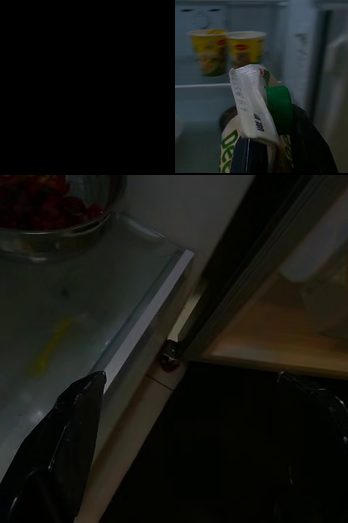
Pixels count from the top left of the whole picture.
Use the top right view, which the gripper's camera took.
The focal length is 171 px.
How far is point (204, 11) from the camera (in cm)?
55.7
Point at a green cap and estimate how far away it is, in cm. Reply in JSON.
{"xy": [279, 108], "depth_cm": 8.6}
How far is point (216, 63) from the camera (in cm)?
40.8
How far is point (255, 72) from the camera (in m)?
0.104
